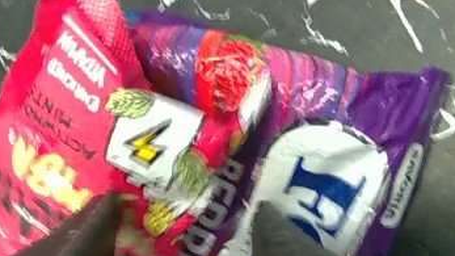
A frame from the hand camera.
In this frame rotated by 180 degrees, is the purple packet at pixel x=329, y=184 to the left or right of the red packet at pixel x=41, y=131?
left
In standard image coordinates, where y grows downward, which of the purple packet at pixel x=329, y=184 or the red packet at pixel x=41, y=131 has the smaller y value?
the red packet
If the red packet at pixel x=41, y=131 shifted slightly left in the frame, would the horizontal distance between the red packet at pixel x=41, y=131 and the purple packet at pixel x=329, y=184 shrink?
no
